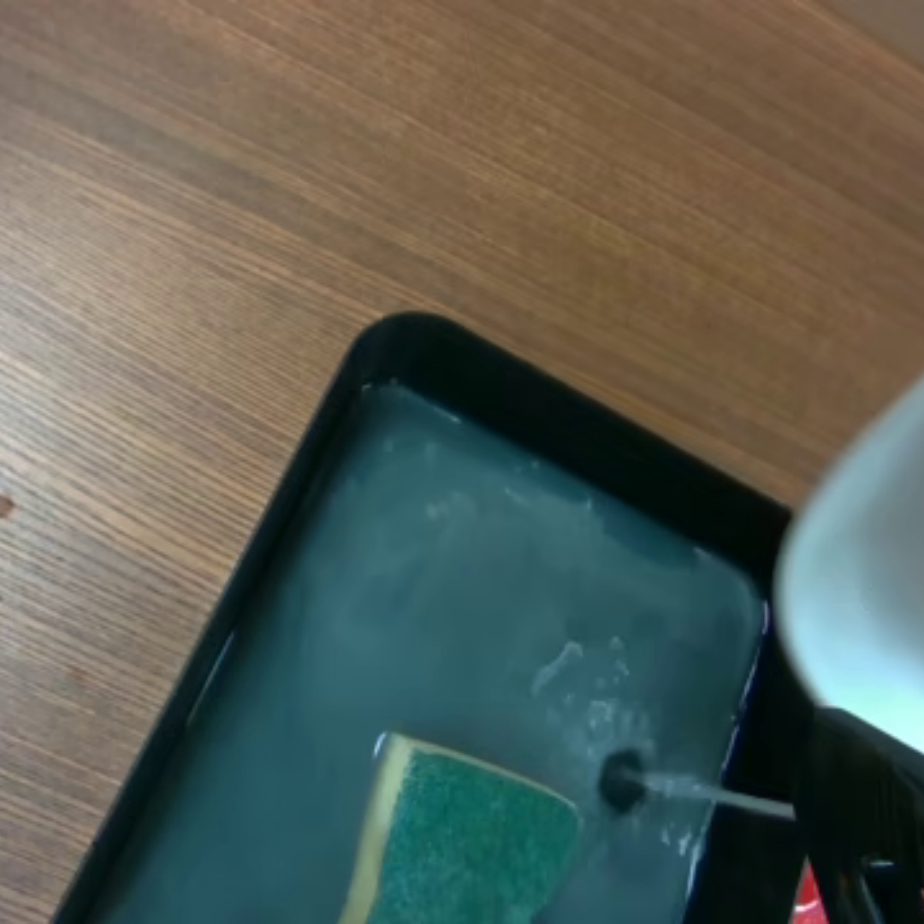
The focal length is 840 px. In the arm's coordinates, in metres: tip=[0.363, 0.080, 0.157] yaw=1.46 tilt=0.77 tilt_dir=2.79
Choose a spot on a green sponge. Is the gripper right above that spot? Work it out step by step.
Green sponge: pixel (470, 830)
Going straight down, the gripper lands at: (257, 724)
Offset right in the image ≈ 0.058 m
Offset up in the image ≈ -0.028 m
Image right, in the arm's axes = (cos(yaw), sin(yaw)) = (cos(1.46), sin(1.46)) = (0.111, 0.994)
Image up, in the arm's axes = (-sin(yaw), cos(yaw)) = (-0.994, 0.111)
Move = offset right * image right + offset up * image up = 0.058 * (0.111, 0.994) + (-0.028) * (-0.994, 0.111) = (0.034, 0.055) m
New position = tip + move = (0.363, 0.080) + (0.034, 0.055) = (0.397, 0.135) m
Distance to move = sqrt(0.034^2 + 0.055^2) = 0.065 m
Lined up (within 0.02 m)? 0.065 >= 0.02, so no
